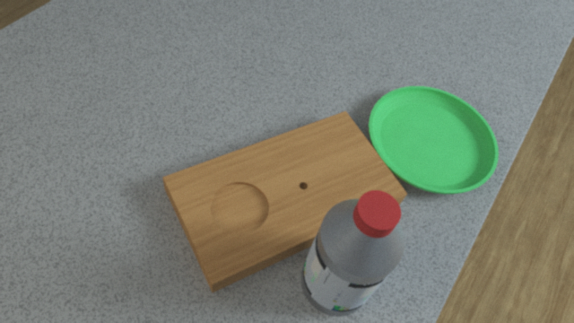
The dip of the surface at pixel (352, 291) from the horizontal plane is 90°.
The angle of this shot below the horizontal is 56°.
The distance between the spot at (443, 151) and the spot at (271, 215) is 9 in.
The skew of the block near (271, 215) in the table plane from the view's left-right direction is 29°.
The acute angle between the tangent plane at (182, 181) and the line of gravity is 90°.
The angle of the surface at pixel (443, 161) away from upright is 90°.
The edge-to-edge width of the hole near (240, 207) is 2 in.
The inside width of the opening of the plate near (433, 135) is 5 in.
